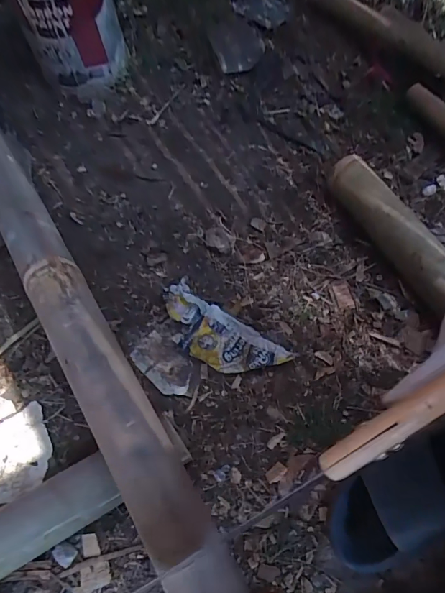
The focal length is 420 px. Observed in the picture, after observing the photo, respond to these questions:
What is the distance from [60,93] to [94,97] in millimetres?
83

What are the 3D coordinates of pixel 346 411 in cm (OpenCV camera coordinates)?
(17.7, 16.5, 55.0)

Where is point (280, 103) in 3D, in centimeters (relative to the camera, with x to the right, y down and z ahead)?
(12.6, -36.4, 95.1)

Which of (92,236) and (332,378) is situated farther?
(92,236)

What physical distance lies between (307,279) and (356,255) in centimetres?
9.7

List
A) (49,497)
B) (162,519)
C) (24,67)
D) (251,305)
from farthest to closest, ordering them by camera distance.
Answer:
1. (24,67)
2. (251,305)
3. (49,497)
4. (162,519)

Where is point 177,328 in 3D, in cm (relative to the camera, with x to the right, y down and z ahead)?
(-6.4, 5.9, 65.2)

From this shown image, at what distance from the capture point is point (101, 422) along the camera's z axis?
438 millimetres

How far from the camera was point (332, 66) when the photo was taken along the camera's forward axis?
100.1 centimetres

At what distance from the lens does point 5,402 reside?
0.595 metres

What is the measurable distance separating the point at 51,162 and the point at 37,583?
28.21 inches

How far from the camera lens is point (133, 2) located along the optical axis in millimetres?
1100

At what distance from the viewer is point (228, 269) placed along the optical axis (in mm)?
732

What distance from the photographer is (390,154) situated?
0.867 metres

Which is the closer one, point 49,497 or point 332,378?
point 49,497

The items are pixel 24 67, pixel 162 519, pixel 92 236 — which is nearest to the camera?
pixel 162 519

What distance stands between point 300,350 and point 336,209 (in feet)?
0.958

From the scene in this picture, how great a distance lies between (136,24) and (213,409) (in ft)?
2.901

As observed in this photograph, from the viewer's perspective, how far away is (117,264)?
0.746 m

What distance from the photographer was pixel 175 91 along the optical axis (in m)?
0.973

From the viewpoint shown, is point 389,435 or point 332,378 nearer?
point 389,435

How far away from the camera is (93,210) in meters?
0.821

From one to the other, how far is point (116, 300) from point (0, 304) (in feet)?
0.572
